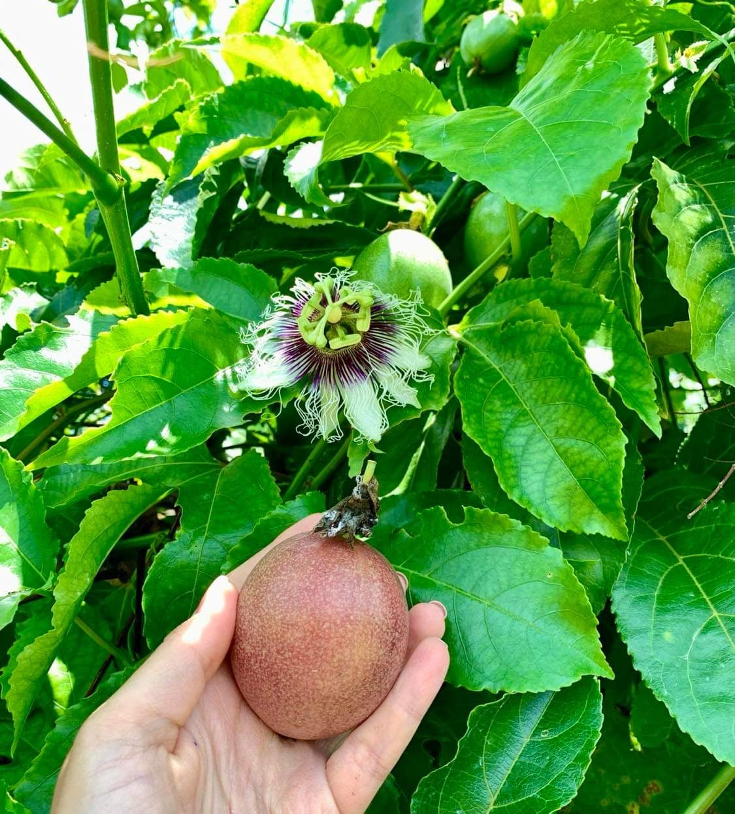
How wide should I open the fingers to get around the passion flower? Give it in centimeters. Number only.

7.3

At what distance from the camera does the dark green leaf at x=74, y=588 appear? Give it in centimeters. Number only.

47.1

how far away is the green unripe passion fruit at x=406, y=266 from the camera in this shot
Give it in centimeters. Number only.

51.5

